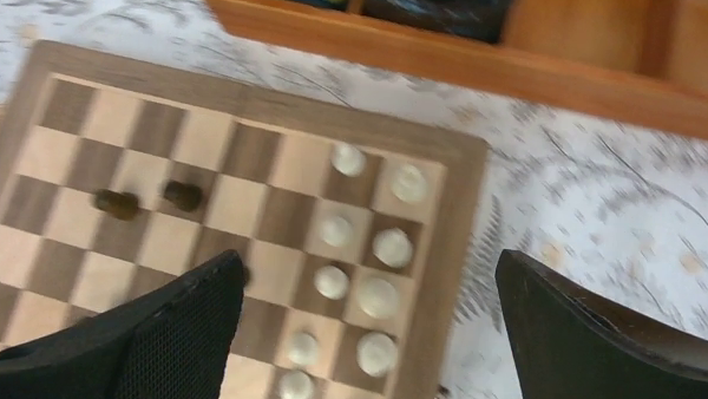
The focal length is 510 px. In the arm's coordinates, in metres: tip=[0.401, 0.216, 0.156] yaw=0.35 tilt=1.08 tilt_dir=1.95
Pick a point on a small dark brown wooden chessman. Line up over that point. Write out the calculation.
Small dark brown wooden chessman: at (117, 203)
Going straight down, the gripper lands at: (390, 282)
Offset right in the picture ≈ -0.147 m
Offset up in the picture ≈ 0.043 m
Picture right, in the arm's axes = (cos(yaw), sin(yaw)) = (cos(0.35), sin(0.35)) = (0.939, 0.343)
Picture up, in the arm's axes = (-sin(yaw), cos(yaw)) = (-0.343, 0.939)
Move = offset right * picture right + offset up * picture up = -0.147 * (0.939, 0.343) + 0.043 * (-0.343, 0.939) = (-0.153, -0.010) m
Target = tip + move = (0.401, 0.216) + (-0.153, -0.010) = (0.248, 0.206) m
Distance to move = sqrt((-0.153)^2 + (-0.010)^2) = 0.153 m
Already lined up (within 0.02 m)? 0.153 >= 0.02, so no
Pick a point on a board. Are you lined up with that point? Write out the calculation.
Board: at (120, 124)
Going straight down, the gripper lands at: (390, 282)
Offset right in the picture ≈ -0.156 m
Offset up in the picture ≈ 0.092 m
Picture right, in the arm's axes = (cos(yaw), sin(yaw)) = (cos(0.35), sin(0.35)) = (0.939, 0.343)
Picture up, in the arm's axes = (-sin(yaw), cos(yaw)) = (-0.343, 0.939)
Move = offset right * picture right + offset up * picture up = -0.156 * (0.939, 0.343) + 0.092 * (-0.343, 0.939) = (-0.178, 0.033) m
Target = tip + move = (0.401, 0.216) + (-0.178, 0.033) = (0.223, 0.249) m
Distance to move = sqrt((-0.178)^2 + 0.033^2) = 0.181 m
Lined up (within 0.02 m)? 0.181 >= 0.02, so no
